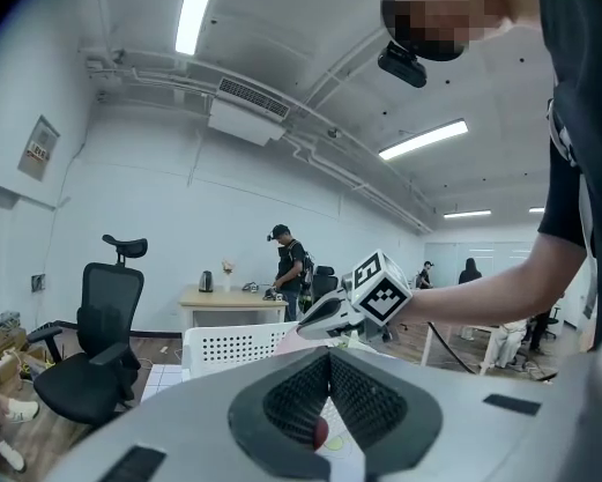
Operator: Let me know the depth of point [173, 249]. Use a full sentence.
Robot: From the lens, point [173, 249] is about 205 cm away.
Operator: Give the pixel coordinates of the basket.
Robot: [236, 342]
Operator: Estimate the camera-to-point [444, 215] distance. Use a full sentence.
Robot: Along the camera's viewing axis, point [444, 215] is 371 cm out.
